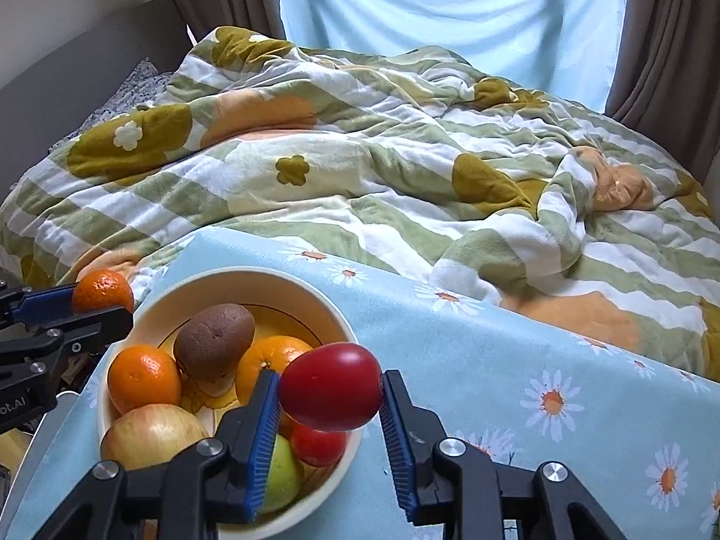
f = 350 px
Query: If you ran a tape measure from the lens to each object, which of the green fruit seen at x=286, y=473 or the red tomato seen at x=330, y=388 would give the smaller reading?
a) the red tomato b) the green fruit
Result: a)
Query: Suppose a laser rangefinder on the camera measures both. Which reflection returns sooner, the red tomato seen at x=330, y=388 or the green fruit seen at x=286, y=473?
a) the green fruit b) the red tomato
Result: b)
